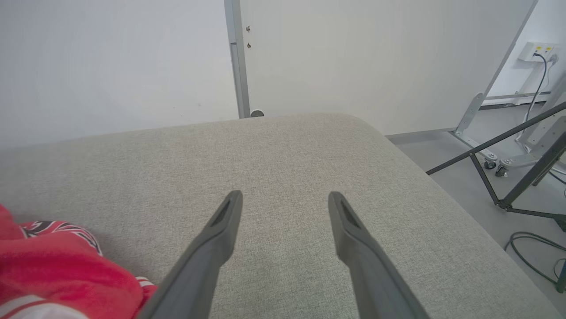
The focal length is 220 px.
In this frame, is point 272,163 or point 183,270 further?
point 272,163

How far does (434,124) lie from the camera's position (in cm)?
89.9

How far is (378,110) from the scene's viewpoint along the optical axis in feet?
2.577

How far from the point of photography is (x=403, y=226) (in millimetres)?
234

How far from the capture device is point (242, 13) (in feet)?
1.651

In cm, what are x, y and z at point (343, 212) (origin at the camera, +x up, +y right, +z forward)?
(-2.2, 2.5, 8.8)

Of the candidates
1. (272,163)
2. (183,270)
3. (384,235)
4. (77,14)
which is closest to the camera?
(183,270)

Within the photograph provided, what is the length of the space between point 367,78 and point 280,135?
1.581 feet

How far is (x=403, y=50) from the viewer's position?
659 millimetres

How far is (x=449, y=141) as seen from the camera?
0.980 m

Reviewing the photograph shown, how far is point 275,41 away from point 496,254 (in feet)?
1.917

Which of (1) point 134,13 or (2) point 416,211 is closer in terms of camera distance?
(2) point 416,211

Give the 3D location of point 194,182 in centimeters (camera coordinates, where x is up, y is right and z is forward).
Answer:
(-3.0, -10.6, 26.2)

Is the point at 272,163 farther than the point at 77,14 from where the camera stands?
No

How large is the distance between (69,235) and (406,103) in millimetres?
924

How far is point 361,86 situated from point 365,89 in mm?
20

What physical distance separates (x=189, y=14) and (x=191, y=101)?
7.73 inches

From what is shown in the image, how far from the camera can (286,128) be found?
388 mm

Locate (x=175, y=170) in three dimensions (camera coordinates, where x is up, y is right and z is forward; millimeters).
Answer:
(-17, -137, 278)

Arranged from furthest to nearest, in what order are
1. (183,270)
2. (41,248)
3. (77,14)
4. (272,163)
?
(77,14), (272,163), (41,248), (183,270)

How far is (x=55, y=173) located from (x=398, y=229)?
425mm

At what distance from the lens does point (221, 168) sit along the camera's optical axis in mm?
285

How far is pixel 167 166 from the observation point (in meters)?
0.284
